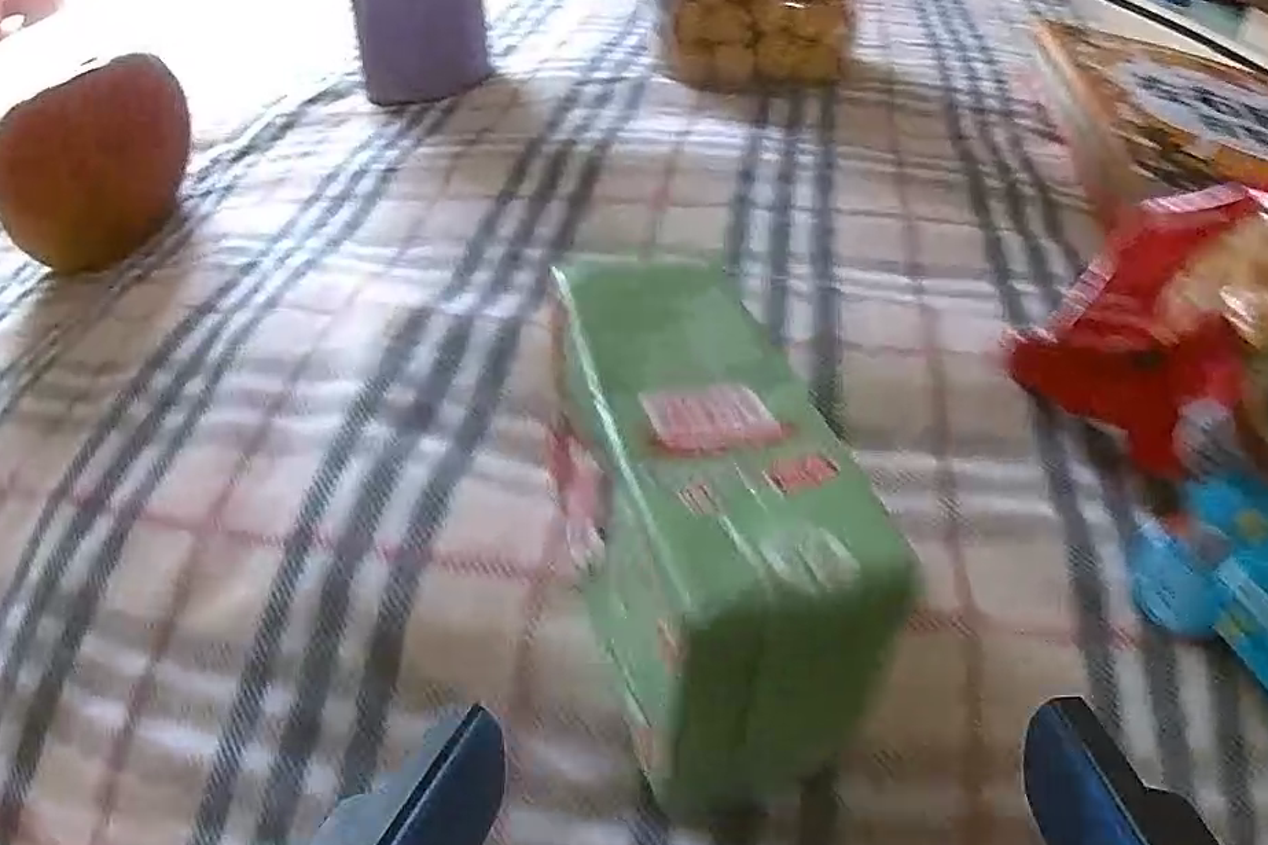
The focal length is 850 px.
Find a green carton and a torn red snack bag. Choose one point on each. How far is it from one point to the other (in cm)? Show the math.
Green carton: at (746, 568), depth ≈ 10.0 cm
Torn red snack bag: at (1197, 282), depth ≈ 16.0 cm
Offset across the image ≈ 10.9 cm
Depth offset = 16.0 − 10.0 = 6.0 cm
Distance = √(offset across the image² + depth offset²) = √(10.9² + 6.0²) = 12.4 cm
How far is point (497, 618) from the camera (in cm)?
14.7
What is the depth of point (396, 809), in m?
0.086
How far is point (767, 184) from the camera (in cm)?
26.7
